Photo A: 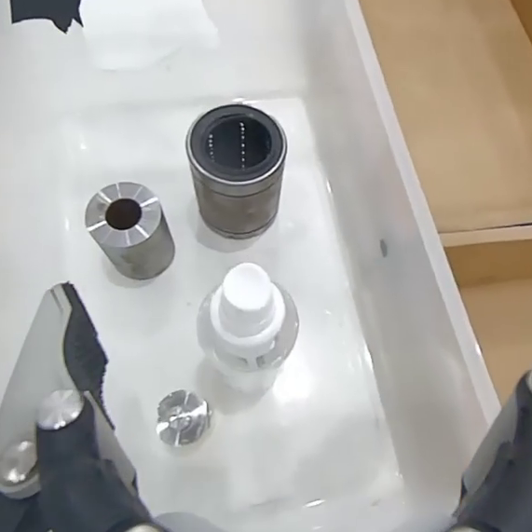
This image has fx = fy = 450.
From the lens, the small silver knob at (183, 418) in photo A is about 202 millimetres away.
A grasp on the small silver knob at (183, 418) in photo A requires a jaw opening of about 23 millimetres.
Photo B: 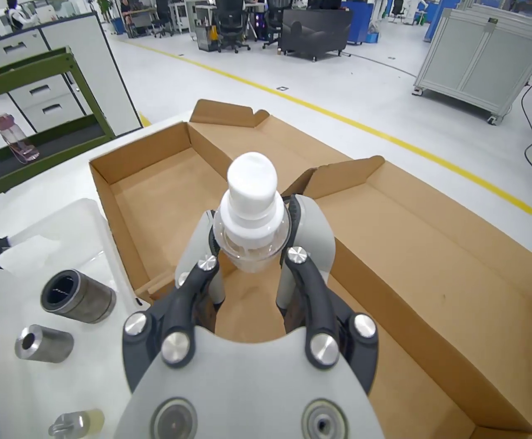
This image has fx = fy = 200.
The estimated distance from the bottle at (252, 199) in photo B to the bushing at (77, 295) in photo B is 269 millimetres.
